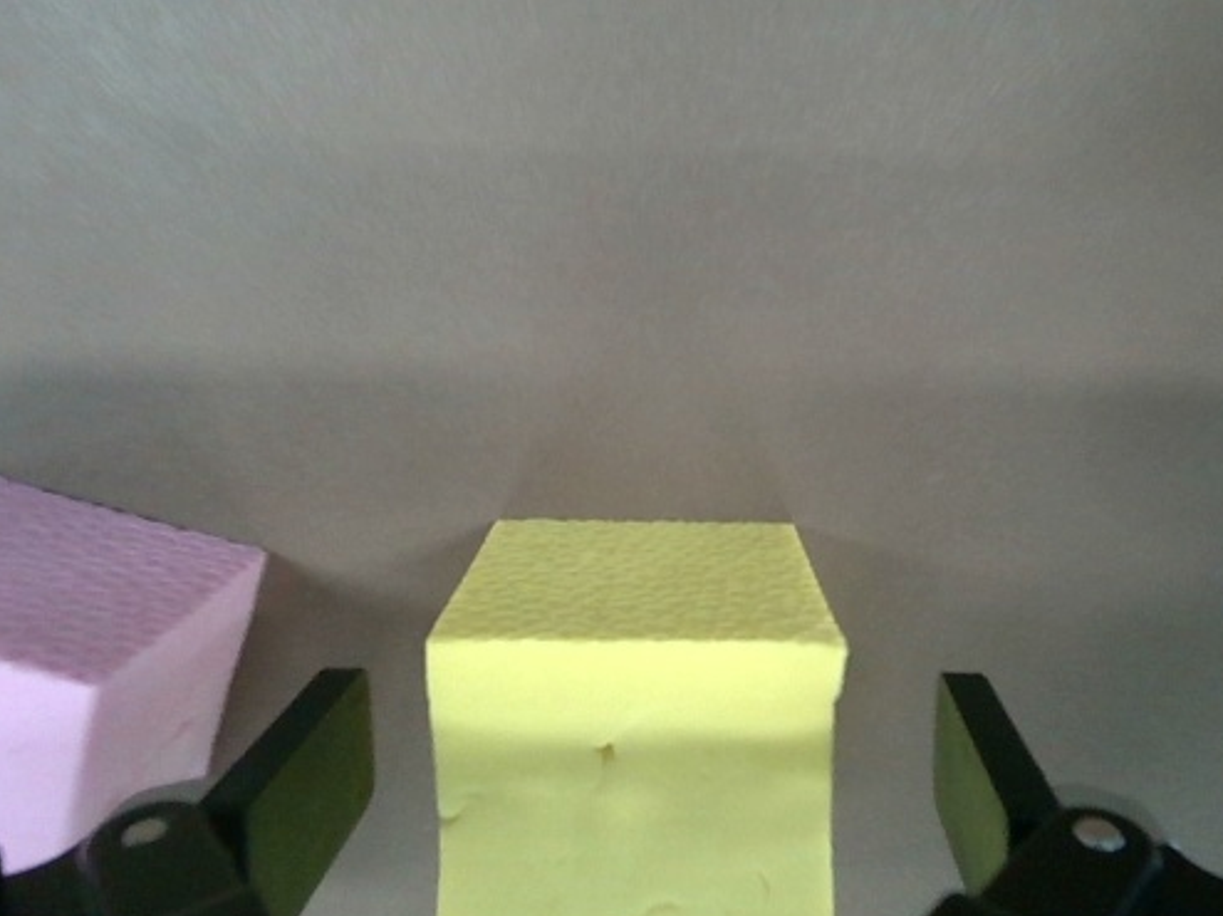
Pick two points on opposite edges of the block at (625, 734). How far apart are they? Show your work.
True size: about 5.6 cm
Endpoints: (434, 734), (833, 734)
Apparent size = 833 - 434 = 399 px
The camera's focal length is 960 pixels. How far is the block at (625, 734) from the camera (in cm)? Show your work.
Distance from the camera = focal length * true size / apparent size = 960 * 5.6 / 399 = 13.5 cm
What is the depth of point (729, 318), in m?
0.19
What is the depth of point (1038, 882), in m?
0.10
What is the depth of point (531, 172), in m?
0.18
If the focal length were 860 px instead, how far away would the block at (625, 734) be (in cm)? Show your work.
Distance from the camera = focal length * true size / apparent size = 860 * 5.6 / 399 = 12.1 cm
